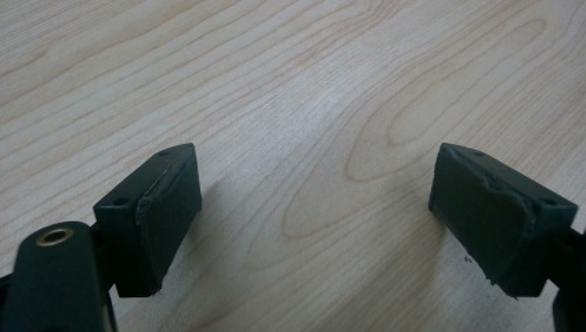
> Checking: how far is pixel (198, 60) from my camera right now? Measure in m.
0.131 m from the camera.
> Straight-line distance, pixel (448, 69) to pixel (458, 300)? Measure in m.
0.092 m or so.
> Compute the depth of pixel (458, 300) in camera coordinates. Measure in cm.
Roughly 9.3 cm from the viewpoint.
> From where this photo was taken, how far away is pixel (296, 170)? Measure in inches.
It's 4.3 in away.
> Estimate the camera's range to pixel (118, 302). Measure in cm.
Estimated at 9.3 cm.
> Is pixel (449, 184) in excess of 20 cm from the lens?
No.
